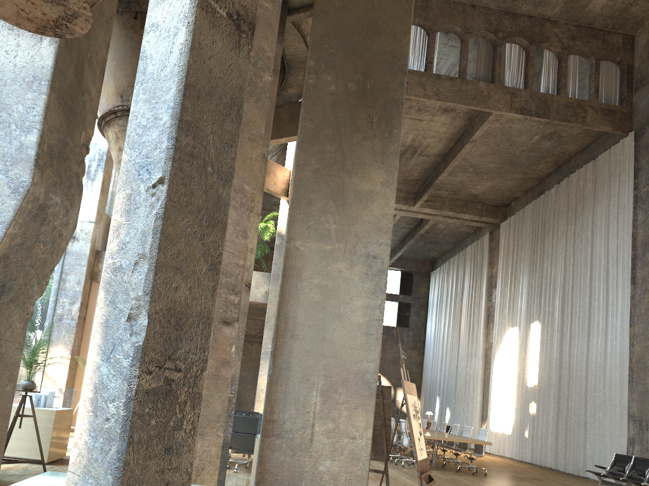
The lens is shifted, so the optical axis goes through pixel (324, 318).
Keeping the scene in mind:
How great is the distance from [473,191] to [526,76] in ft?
20.8

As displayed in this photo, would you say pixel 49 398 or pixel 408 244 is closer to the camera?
pixel 408 244

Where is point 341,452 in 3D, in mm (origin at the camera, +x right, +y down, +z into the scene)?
(165, 1321, 5457)

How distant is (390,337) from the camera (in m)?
29.9

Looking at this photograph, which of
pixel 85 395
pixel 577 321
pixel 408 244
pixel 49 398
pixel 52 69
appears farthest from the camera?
pixel 49 398

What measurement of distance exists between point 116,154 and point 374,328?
488 cm

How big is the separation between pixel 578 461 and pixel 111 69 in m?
13.6

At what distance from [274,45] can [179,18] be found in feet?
11.8

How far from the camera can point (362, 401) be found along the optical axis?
5550mm

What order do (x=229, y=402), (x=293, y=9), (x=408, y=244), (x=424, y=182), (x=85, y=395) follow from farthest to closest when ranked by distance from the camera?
(x=408, y=244)
(x=424, y=182)
(x=293, y=9)
(x=229, y=402)
(x=85, y=395)

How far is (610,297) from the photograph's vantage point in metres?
14.0

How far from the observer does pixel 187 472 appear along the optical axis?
79.4 inches

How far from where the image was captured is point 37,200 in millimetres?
5450

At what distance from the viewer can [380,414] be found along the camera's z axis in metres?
7.63

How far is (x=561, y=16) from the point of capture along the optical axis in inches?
560

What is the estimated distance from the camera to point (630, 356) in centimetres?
1312

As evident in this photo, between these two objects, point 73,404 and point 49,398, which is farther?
point 73,404

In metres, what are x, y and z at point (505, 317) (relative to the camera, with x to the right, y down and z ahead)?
(6.47, -0.01, 19.91)

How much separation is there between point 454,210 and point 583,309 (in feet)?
24.7

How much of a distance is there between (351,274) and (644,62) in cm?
1286

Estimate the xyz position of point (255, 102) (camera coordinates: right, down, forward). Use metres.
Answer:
(-0.63, -1.99, 5.14)

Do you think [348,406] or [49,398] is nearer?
[348,406]

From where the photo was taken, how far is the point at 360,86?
600 cm
